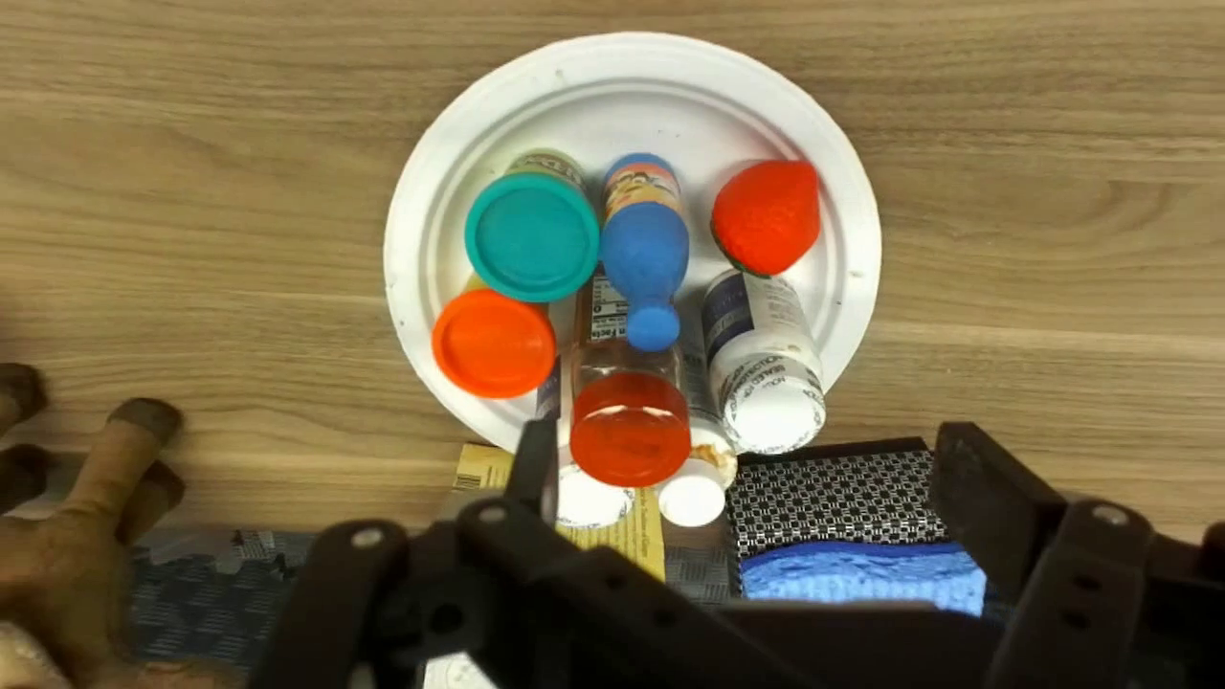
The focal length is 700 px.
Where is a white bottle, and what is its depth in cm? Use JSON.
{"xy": [763, 357], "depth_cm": 26.9}
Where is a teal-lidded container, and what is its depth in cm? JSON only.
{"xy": [533, 223], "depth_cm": 26.1}
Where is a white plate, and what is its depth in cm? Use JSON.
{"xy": [606, 97], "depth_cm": 28.1}
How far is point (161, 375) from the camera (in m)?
0.366
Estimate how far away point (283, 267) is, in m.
0.329
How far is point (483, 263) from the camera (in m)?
0.269
